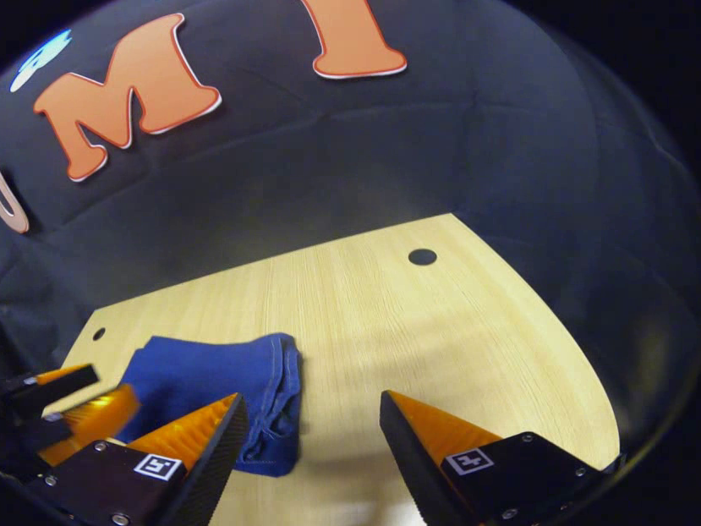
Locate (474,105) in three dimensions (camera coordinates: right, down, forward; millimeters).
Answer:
(255, -345, 397)

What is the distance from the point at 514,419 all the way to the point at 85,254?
31.99 inches

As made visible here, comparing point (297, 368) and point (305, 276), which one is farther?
point (305, 276)

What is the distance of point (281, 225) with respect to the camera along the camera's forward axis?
47.6 centimetres

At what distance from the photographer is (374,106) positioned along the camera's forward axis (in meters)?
0.370

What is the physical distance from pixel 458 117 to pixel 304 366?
0.531 metres

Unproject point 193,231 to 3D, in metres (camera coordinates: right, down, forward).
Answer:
(-0.287, -0.073, 0.438)

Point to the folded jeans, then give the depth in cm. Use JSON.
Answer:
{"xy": [218, 379], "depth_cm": 27.5}

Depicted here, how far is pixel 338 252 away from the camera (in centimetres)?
48.5

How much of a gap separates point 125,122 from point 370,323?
1.695 feet

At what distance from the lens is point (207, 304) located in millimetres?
430

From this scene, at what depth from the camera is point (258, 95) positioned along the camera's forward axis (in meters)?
0.315

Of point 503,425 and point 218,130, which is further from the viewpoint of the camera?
point 218,130

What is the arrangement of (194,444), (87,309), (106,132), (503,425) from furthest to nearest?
(87,309) → (106,132) → (503,425) → (194,444)

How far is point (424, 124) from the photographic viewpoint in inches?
16.02

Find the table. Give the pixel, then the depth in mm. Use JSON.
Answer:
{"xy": [422, 336], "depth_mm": 301}

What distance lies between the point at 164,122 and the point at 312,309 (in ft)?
1.336

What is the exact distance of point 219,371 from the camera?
0.287 meters

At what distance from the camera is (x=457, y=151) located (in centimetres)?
45.6
